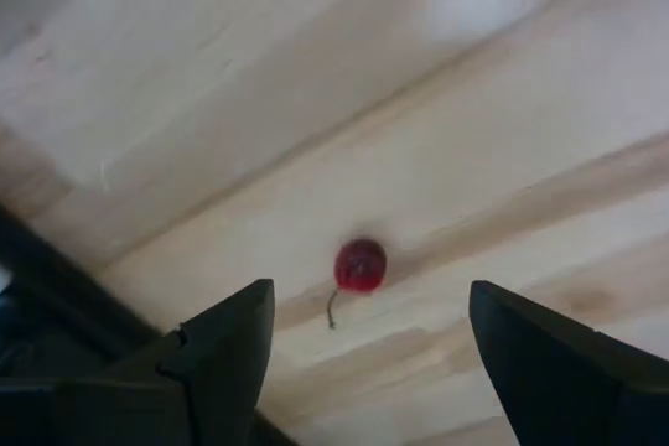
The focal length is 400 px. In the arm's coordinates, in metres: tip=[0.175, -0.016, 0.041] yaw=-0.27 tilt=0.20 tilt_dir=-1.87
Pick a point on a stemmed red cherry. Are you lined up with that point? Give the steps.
Stemmed red cherry: pixel (359, 265)
Going straight down, the gripper lands at: (364, 209)
Error right in the image ≈ -0.002 m
Error up in the image ≈ -0.017 m
Image right, in the arm's axes = (cos(yaw), sin(yaw)) = (cos(-0.27), sin(-0.27)) = (0.964, -0.267)
Image up, in the arm's axes = (-sin(yaw), cos(yaw)) = (0.267, 0.964)
Move = error right * image right + error up * image up = -0.002 * (0.964, -0.267) + (-0.017) * (0.267, 0.964) = (-0.006, -0.016) m
Goal = tip + move = (0.175, -0.016) + (-0.006, -0.016) = (0.169, -0.032) m
Distance to move = sqrt((-0.006)^2 + (-0.016)^2) = 0.017 m
Lined up (within 0.02 m)? 0.017 < 0.02, so yes
